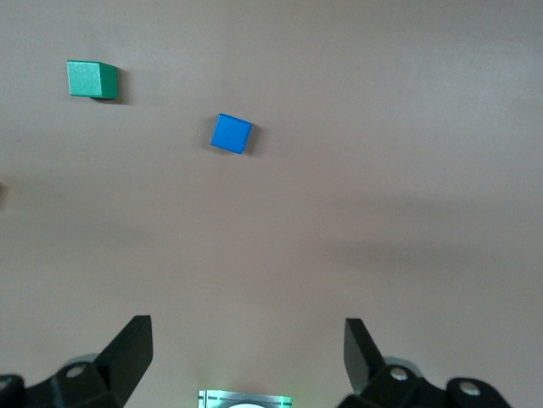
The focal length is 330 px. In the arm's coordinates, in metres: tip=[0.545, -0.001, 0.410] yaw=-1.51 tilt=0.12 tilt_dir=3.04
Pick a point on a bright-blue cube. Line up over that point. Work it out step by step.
Bright-blue cube: pixel (231, 135)
Spot straight below the gripper: (269, 183)
Offset right in the image ≈ -0.056 m
Offset up in the image ≈ 0.083 m
Image right, in the arm's axes = (cos(yaw), sin(yaw)) = (cos(-1.51), sin(-1.51)) = (0.061, -0.998)
Image up, in the arm's axes = (-sin(yaw), cos(yaw)) = (0.998, 0.061)
Move = offset right × image right + offset up × image up = -0.056 × (0.061, -0.998) + 0.083 × (0.998, 0.061) = (0.079, 0.061) m
New position = tip + move = (0.545, -0.001) + (0.079, 0.061) = (0.624, 0.060) m
Distance to move = √(0.079² + 0.061²) = 0.100 m
Lined up before moving (within 0.02 m)? 0.100 ≥ 0.02, so no
